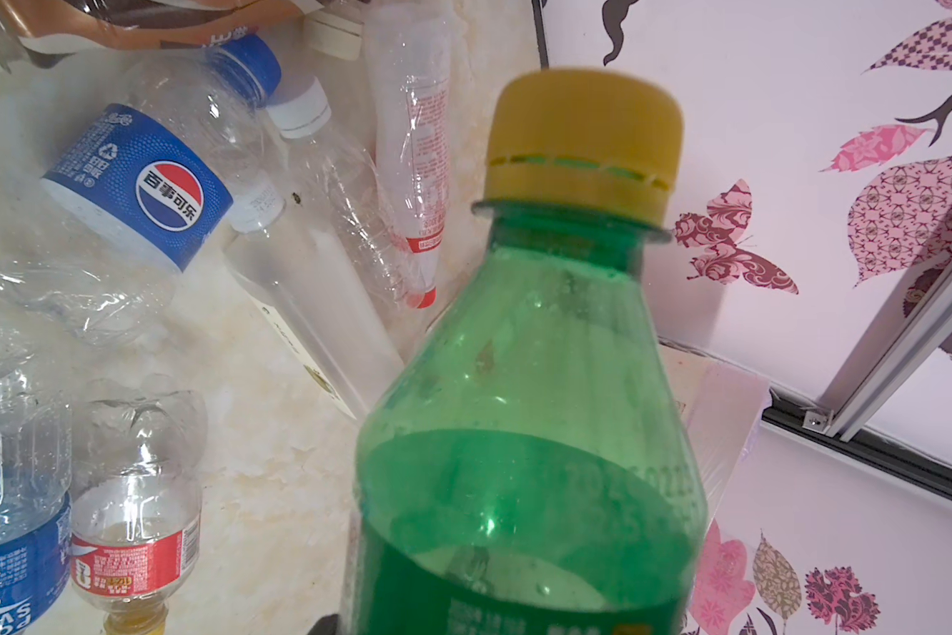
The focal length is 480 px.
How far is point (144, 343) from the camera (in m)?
0.274
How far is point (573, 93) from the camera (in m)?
0.064
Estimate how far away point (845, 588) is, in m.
0.667
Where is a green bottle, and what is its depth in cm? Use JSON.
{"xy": [528, 532], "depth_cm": 6.0}
